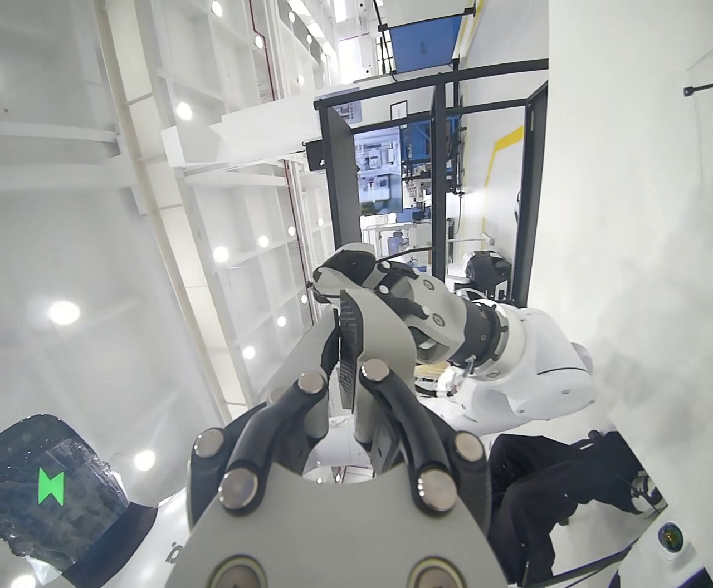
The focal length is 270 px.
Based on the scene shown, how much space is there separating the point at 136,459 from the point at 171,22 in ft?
15.160

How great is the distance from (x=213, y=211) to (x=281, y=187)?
5.225ft

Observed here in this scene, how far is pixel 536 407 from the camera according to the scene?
0.254 metres

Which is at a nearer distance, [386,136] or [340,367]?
[340,367]

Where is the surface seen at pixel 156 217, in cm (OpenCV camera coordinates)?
(-206.2, -75.0, 276.3)

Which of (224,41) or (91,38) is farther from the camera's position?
(224,41)

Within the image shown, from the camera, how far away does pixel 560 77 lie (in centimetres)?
34.9

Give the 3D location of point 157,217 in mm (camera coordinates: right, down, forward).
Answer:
(-2058, -753, 2774)

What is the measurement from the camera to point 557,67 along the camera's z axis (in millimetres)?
355

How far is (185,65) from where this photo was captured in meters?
2.939

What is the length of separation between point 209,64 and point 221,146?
3.474ft

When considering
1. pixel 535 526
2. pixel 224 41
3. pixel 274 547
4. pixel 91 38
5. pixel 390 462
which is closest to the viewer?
pixel 274 547

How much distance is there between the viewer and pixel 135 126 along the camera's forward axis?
2.594 meters

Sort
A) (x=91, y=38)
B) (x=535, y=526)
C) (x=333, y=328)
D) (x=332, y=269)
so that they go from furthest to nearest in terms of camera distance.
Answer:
1. (x=91, y=38)
2. (x=535, y=526)
3. (x=332, y=269)
4. (x=333, y=328)

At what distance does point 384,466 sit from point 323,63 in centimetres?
613.0

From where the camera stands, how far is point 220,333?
298.7cm

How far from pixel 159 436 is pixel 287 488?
11.690ft

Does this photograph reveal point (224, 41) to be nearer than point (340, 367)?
No

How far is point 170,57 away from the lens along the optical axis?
9.011 feet

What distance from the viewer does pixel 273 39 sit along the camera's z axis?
3.872 meters

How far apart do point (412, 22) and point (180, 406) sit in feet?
15.456

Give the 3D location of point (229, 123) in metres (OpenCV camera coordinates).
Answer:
(-1.580, -2.150, 3.381)

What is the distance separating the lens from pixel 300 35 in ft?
14.382
